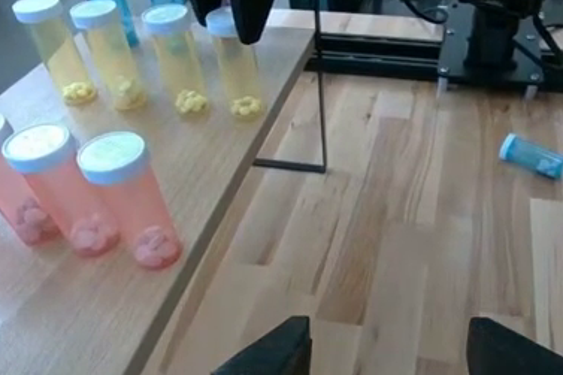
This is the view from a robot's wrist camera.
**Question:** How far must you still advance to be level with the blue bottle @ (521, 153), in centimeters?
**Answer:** 40.0 centimeters.

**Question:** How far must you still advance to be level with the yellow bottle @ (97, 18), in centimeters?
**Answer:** 21.3 centimeters.

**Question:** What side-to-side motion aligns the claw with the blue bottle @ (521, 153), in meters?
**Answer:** 0.158 meters right.

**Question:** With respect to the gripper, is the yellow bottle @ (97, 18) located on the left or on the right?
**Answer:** Left.

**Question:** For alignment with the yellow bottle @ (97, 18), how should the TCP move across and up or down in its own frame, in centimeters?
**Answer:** 16.1 centimeters left, 9.0 centimeters up.

